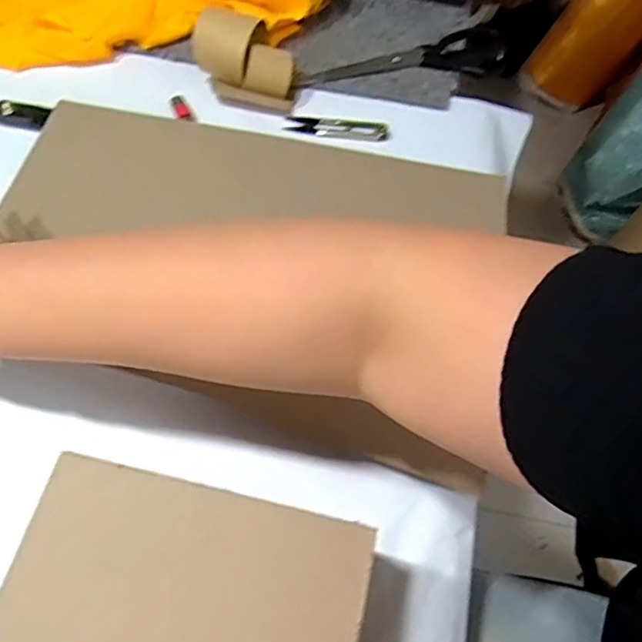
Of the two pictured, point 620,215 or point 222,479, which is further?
point 620,215

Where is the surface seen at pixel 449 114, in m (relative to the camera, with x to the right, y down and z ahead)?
(0.130, -0.209, 0.556)

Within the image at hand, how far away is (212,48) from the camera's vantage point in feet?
1.71

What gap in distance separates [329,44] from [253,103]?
13.4cm

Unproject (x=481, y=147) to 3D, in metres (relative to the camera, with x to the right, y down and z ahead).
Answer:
(0.164, -0.177, 0.561)

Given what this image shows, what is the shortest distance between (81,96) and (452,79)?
1.255 ft

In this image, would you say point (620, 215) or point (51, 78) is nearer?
point (51, 78)

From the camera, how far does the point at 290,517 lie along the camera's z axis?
27.9 cm

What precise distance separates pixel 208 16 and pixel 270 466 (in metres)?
0.41

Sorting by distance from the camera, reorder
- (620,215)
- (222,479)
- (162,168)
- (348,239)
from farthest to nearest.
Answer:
(620,215) → (162,168) → (222,479) → (348,239)

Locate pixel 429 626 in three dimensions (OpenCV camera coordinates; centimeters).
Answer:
(7.0, 19.8, 35.7)

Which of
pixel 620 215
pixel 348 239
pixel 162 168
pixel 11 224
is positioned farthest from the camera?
pixel 620 215

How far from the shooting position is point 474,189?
20.07 inches

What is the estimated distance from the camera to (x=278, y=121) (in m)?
0.55

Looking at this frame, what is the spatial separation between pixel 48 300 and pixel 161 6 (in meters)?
0.43

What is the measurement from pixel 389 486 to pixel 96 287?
24.1 centimetres

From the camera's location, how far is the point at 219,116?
54.8cm

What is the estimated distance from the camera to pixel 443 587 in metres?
0.37

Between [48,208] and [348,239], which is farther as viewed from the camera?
[48,208]

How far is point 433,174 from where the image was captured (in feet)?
1.69

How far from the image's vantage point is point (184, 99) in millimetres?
550

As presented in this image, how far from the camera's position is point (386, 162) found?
0.52m

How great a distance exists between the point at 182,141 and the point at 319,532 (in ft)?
1.28
